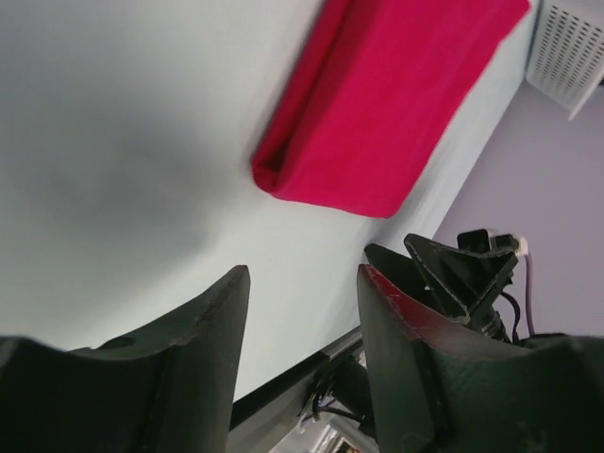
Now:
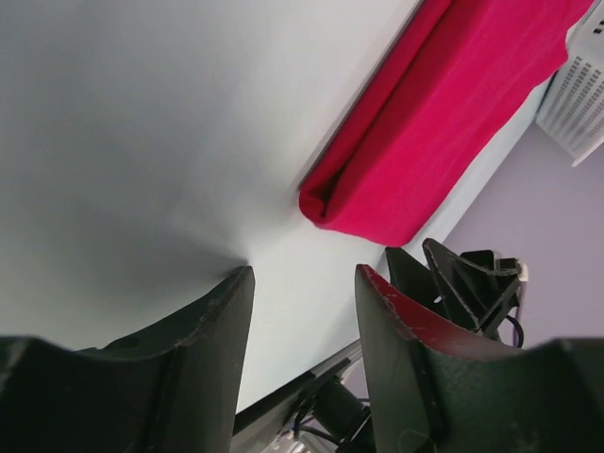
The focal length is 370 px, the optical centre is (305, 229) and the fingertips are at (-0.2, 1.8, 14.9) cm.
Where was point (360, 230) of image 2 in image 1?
[327, 201]
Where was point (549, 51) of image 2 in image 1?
[502, 5]
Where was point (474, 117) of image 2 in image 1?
[436, 78]
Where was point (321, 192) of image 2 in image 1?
[273, 163]
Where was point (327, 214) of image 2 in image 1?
[278, 184]
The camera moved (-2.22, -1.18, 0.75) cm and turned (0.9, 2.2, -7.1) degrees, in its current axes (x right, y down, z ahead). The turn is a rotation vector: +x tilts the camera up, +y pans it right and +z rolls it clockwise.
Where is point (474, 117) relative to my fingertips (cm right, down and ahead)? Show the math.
Same point in image 1: (436, 78)
Lens distortion: small
Corrected for the turn = (436, 78) rotated by (-0.9, -2.2, 7.1) degrees = (436, 103)
Disparity in x = 436 − 474 = -38 px
Pixels from centre = 436 − 305 = 131 px
Depth = (focal length × move right − pixels from centre × move ahead) ÷ disparity = (370 × (-2.22) − 131 × 0.75) ÷ (-38) = (-821.4 − 98.25) ÷ (-38) = -919.65 ÷ (-38) = 24.2 cm
Right of the camera ≈ 11.2 cm
Down from the camera ≈ -7.4 cm
Offset = (right, down, depth) − fingertips = (11.2, -7.4, 24.2) − (-0.2, 1.8, 14.9) = (11.4, -9.2, 9.3) cm
If I closed now, would that point be between the fingertips? no
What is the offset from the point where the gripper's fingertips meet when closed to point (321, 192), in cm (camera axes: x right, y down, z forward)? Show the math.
Same point in image 1: (273, 163)
Lens distortion: small
Corrected for the turn = (273, 163) rotated by (-0.9, -2.2, 7.1) degrees = (267, 164)
Disparity in x = 267 − 321 = -54 px
Pixels from centre = 267 − 305 = -38 px
Depth = (focal length × move right − pixels from centre × move ahead) ÷ disparity = (370 × (-2.22) − (-38) × 0.75) ÷ (-54) = (-821.4 − (-28.5)) ÷ (-54) = -792.9 ÷ (-54) = 14.7 cm
Right of the camera = (x − centre x) × depth ÷ focal length = (321 − 305) × 14.7 ÷ 370 = 0.6 cm
Down from the camera = (y − centre y) × depth ÷ focal length = (192 − 229) × 14.7 ÷ 370 = -1.5 cm
Offset = (right, down, depth) − fingertips = (0.6, -1.5, 14.7) − (-0.2, 1.8, 14.9) = (0.8, -3.3, -0.2) cm
If I closed now, would that point be between the fingertips? no
